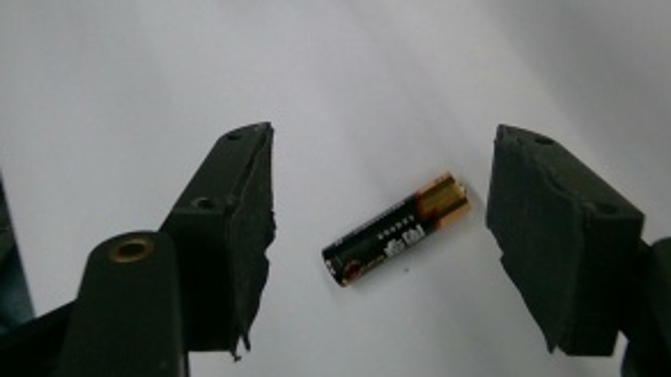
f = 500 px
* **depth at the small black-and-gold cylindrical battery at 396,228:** 15 centimeters
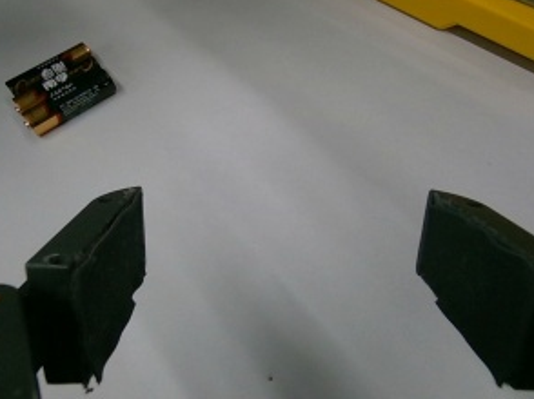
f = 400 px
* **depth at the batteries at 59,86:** 22 centimeters
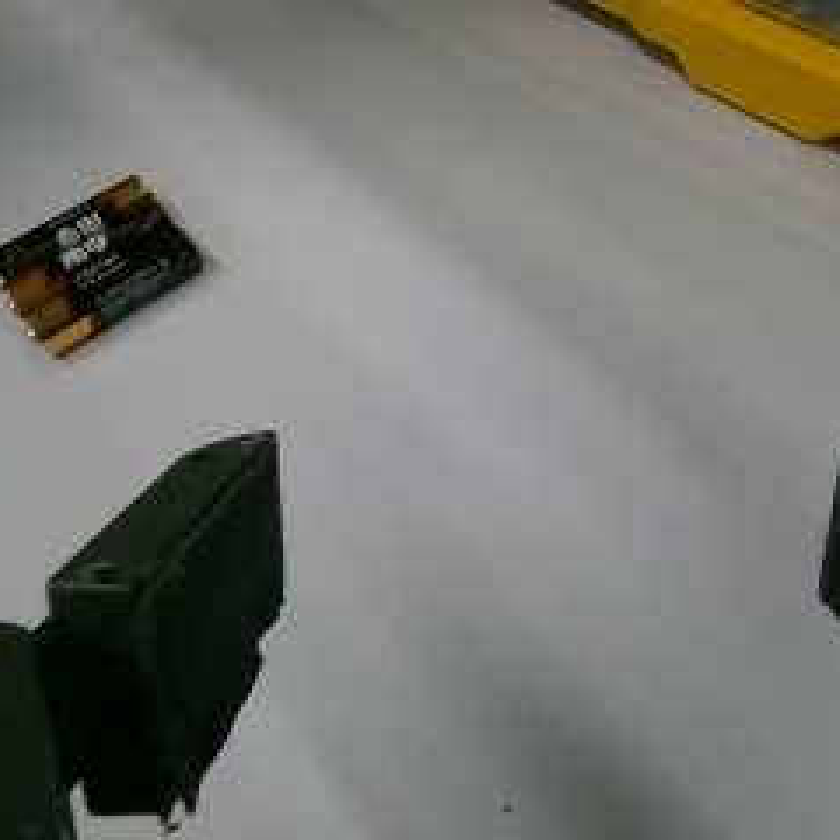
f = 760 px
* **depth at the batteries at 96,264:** 22 centimeters
